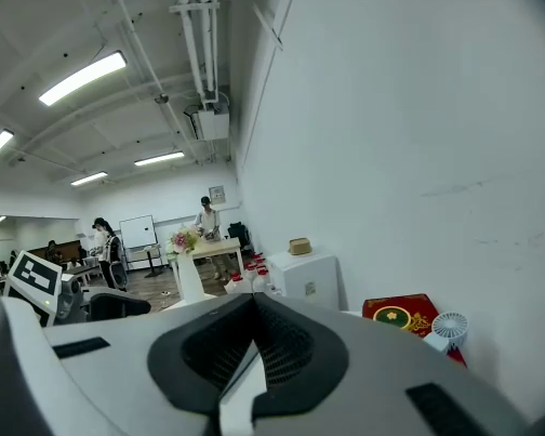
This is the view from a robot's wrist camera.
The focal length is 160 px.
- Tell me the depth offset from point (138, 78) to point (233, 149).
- 2.78 meters
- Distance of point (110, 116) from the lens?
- 1.96 meters
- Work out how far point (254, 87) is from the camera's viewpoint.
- 1.53 meters
